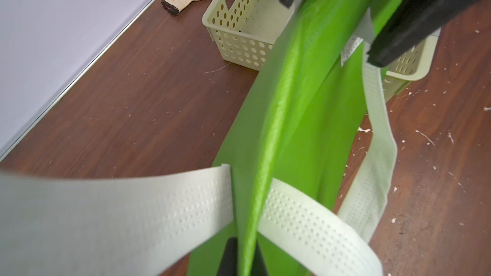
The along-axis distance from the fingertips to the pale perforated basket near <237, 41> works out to 27.3 centimeters.
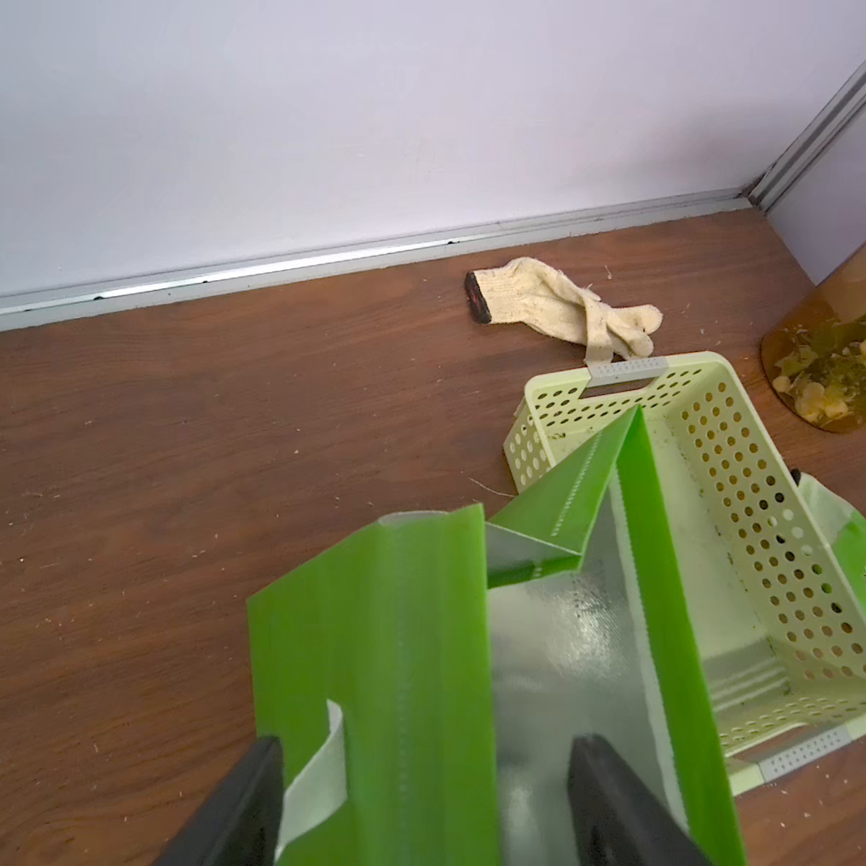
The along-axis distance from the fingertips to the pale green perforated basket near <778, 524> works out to 29.1 centimeters.
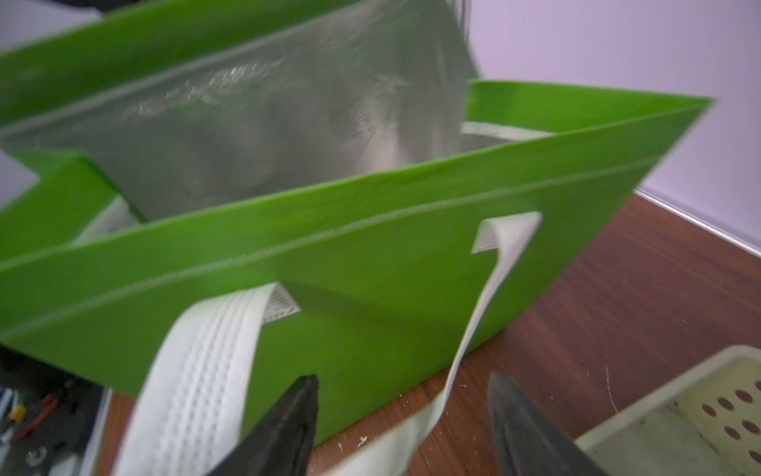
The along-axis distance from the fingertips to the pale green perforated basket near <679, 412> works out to 7.0 centimeters.
